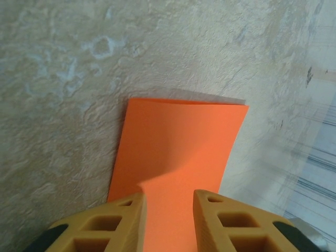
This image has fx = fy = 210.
| distance from fingertips to the paper at 178,152 | 2 centimeters |
